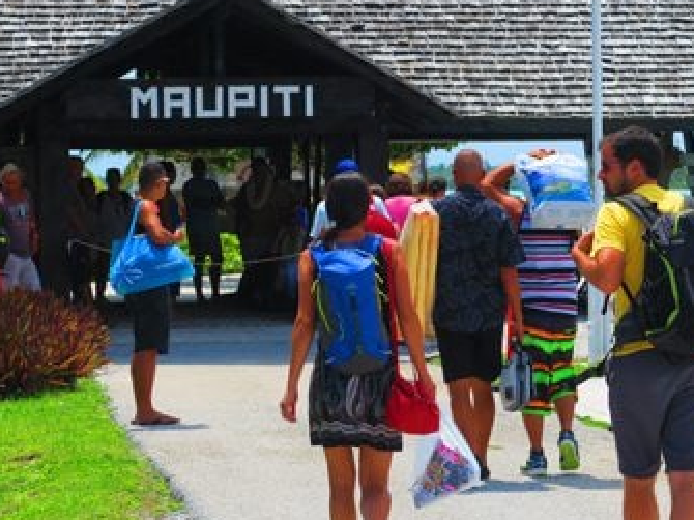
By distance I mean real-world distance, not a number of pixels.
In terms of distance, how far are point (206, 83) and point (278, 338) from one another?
9.28 feet

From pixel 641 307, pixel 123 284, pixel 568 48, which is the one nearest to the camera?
pixel 641 307

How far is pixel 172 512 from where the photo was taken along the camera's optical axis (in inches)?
444

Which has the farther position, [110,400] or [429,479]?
[110,400]

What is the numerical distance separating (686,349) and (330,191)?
1.70 m

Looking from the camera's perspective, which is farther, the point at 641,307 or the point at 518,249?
the point at 518,249

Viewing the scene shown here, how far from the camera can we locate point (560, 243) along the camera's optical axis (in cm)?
1266

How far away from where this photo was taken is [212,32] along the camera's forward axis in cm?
2400

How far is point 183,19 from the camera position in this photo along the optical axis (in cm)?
2274

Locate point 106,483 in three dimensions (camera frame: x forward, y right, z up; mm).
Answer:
(12137, -1330, -1239)

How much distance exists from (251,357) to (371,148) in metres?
3.64

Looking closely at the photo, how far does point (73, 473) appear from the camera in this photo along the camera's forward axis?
1269 cm

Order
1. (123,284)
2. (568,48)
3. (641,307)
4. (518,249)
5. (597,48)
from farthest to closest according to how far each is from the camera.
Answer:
(568,48), (597,48), (123,284), (518,249), (641,307)

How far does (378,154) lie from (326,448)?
14.2 meters

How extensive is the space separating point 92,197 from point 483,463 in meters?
14.4

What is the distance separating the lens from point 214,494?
1178 cm

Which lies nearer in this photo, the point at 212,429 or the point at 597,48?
the point at 212,429

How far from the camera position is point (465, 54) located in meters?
26.1

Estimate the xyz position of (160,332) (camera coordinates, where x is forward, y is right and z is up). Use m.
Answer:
(14.91, -1.27, -0.49)

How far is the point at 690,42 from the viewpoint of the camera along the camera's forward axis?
26.7 meters

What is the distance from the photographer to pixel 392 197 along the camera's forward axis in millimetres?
16511

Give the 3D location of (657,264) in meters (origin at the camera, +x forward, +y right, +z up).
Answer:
(8.37, 1.19, -0.02)

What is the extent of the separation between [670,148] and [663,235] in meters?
19.1
